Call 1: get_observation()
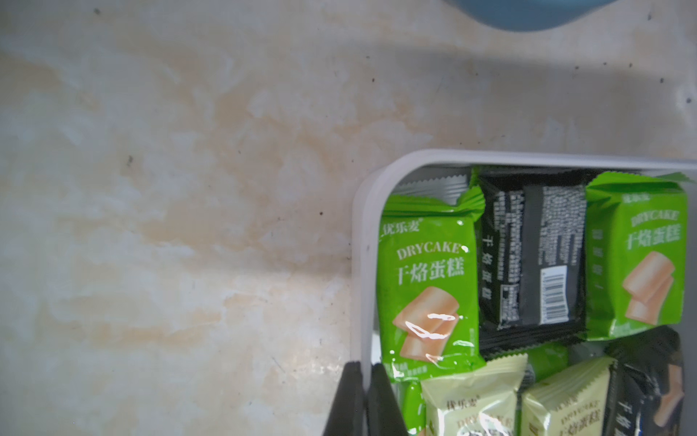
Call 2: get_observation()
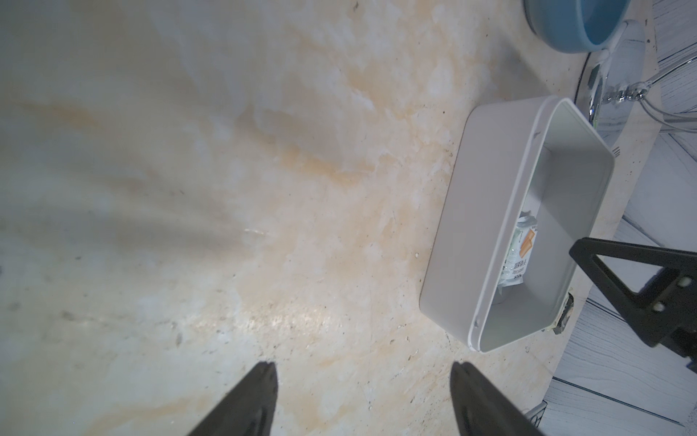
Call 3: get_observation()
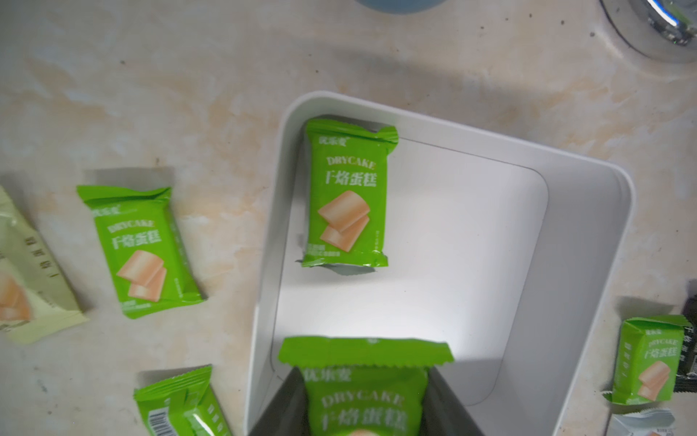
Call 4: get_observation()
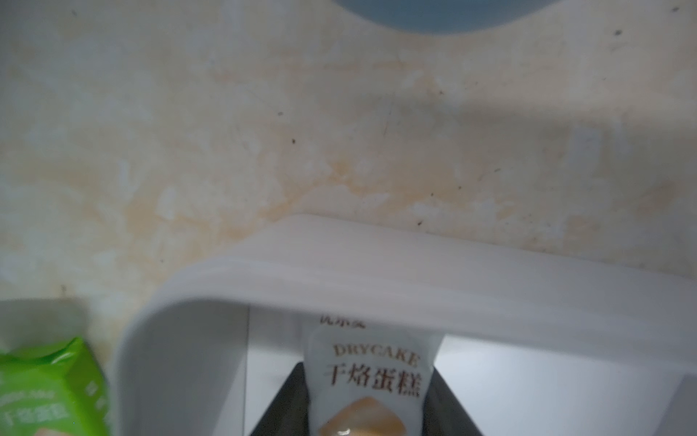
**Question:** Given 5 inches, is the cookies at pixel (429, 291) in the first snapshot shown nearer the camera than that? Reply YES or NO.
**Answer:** YES

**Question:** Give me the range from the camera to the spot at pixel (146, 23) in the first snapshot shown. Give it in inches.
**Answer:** 3.9 inches

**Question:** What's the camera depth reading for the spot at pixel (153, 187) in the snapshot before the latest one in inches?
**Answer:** 6.2 inches

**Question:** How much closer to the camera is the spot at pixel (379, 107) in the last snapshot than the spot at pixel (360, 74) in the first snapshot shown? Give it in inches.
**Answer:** 1.3 inches

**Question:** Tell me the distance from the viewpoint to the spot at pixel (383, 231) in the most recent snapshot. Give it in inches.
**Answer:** 3.4 inches

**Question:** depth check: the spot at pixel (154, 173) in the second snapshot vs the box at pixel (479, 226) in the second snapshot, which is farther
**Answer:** The box at pixel (479, 226) in the second snapshot

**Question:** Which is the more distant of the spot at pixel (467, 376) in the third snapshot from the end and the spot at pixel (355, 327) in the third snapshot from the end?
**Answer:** The spot at pixel (355, 327) in the third snapshot from the end

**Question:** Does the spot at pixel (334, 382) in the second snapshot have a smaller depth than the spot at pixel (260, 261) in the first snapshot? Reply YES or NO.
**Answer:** NO

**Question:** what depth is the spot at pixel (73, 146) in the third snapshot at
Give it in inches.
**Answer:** 5.9 inches

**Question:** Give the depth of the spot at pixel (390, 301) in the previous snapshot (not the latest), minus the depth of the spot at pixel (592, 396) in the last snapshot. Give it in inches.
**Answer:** 3.1 inches

